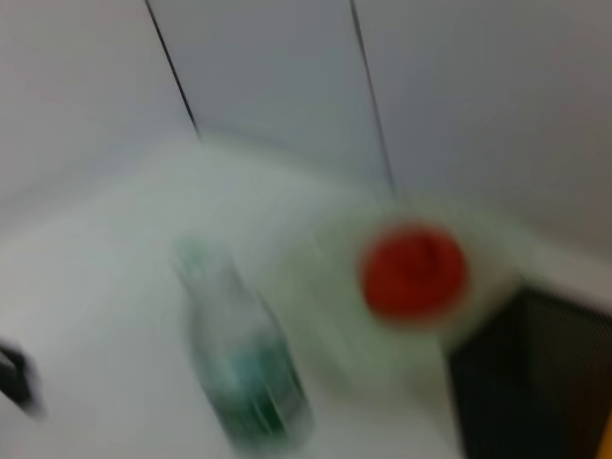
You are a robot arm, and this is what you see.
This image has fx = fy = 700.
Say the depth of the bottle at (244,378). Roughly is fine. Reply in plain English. The camera is 0.42 m from the bottle at (244,378).
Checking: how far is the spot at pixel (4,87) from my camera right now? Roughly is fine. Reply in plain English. 0.86 m, roughly.
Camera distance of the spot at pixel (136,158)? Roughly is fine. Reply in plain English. Maybe 0.96 m.
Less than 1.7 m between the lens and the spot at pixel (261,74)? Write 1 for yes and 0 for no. 1
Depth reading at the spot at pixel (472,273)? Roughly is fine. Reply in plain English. Roughly 0.56 m.
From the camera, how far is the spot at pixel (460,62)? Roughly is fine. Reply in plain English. Depth: 0.57 m.
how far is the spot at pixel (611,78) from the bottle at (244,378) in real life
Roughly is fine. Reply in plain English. Just about 0.31 m.
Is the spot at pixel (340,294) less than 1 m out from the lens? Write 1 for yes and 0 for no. 1
